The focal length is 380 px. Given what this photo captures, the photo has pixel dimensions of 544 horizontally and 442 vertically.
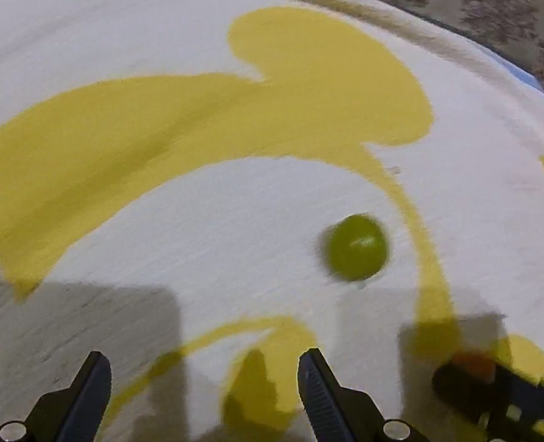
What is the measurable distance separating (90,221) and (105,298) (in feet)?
0.12

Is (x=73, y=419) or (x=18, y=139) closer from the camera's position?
(x=73, y=419)

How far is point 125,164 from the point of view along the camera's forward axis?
0.550ft

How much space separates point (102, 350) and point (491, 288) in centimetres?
22.7

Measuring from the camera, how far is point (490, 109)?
0.952 feet

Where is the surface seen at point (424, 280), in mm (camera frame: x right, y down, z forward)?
(87, 31, 198)

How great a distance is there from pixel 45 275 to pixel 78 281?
0.049 feet

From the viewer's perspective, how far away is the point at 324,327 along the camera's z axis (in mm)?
170

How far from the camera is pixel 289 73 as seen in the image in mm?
230

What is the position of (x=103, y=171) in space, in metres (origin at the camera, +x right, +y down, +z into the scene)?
(-0.078, -0.024, 0.162)

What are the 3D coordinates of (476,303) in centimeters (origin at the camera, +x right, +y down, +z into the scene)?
(12.9, 4.6, 20.4)

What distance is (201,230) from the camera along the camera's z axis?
169 millimetres

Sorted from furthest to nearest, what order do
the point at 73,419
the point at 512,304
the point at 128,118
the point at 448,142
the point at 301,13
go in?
the point at 301,13, the point at 448,142, the point at 512,304, the point at 128,118, the point at 73,419

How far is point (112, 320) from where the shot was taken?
0.461 ft

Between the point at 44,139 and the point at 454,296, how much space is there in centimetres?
23.9

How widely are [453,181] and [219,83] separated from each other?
164mm

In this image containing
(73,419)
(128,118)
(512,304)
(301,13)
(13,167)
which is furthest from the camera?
(301,13)

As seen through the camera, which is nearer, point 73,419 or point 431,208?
point 73,419

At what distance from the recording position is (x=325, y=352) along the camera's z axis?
16.6 cm

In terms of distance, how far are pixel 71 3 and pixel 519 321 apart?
0.38 metres

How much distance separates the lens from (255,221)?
0.18 metres

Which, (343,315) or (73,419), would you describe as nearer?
(73,419)

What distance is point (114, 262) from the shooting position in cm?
15.0
